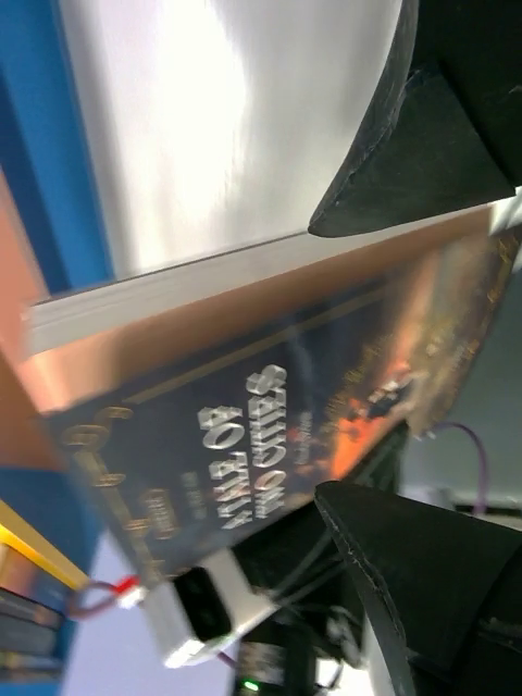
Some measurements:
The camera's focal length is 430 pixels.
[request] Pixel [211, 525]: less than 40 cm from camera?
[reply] yes
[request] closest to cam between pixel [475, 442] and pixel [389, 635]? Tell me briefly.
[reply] Comparing pixel [475, 442] and pixel [389, 635], the smaller distance from the camera belongs to pixel [389, 635].
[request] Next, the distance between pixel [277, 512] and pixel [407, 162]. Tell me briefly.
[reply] A straight line from pixel [277, 512] to pixel [407, 162] would be 20.0 cm long.
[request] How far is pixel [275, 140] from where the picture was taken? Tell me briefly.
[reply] Along the camera's viewing axis, pixel [275, 140] is 34.2 cm out.
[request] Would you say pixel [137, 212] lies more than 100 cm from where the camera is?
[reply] no
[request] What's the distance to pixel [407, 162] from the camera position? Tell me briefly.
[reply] The distance between the lens and pixel [407, 162] is 8.9 cm.
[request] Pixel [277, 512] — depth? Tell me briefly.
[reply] Looking through the camera, pixel [277, 512] is about 23.8 cm away.
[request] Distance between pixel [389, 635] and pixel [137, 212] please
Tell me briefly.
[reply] Measured point to point, pixel [389, 635] and pixel [137, 212] are 39.4 cm apart.
